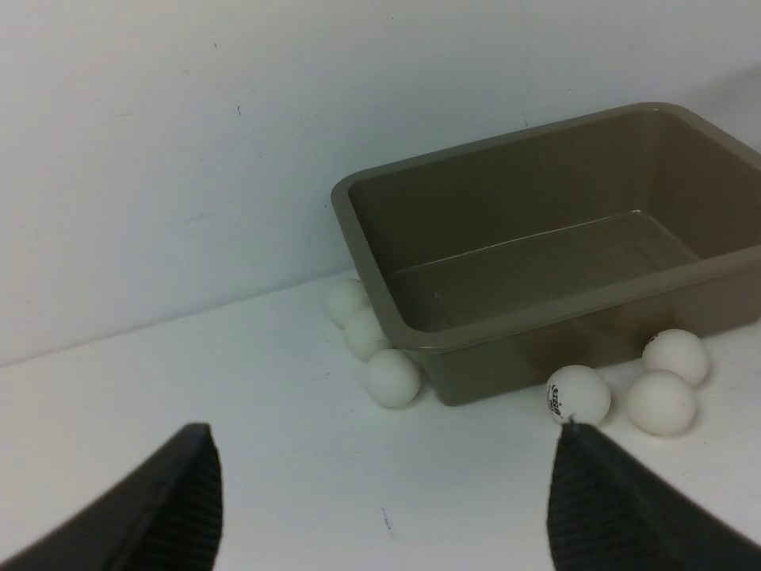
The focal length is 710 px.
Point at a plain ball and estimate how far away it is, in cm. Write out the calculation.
Location: (662, 399)
Edge pixels: (661, 370), (661, 435)
Apparent size = 435 - 370 = 65 px
Actual size ≈ 4.1 cm
Depth = focal length * actual size / apparent size = 710 * 4.1 / 65 = 44.8 cm
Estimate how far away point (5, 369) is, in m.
0.633
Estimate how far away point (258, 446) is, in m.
0.517
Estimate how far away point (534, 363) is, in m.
0.487
